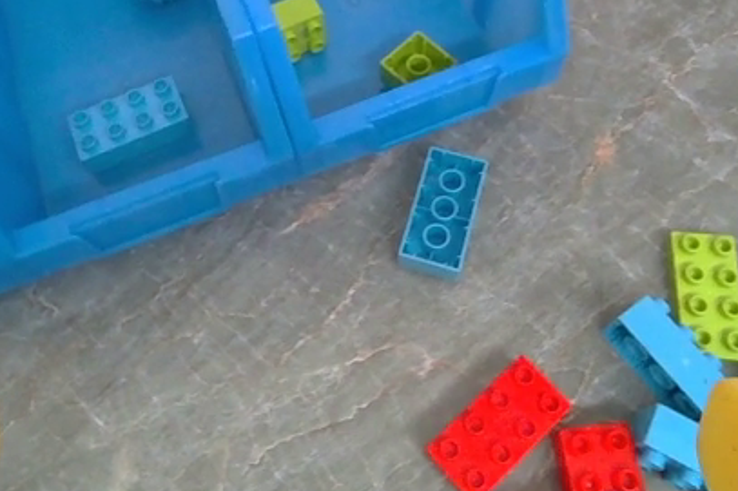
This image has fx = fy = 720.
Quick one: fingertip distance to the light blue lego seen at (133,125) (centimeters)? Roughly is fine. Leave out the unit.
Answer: 33
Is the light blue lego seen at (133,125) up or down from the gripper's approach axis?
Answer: down
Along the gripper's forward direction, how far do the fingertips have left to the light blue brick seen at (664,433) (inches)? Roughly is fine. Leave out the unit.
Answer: 6
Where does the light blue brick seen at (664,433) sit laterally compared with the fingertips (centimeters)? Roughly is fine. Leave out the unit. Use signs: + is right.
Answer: 14
